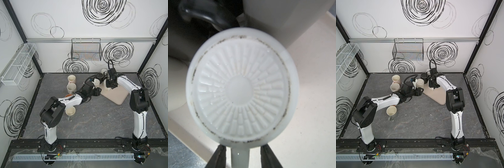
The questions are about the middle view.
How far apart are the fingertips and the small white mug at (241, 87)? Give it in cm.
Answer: My estimate: 5cm.
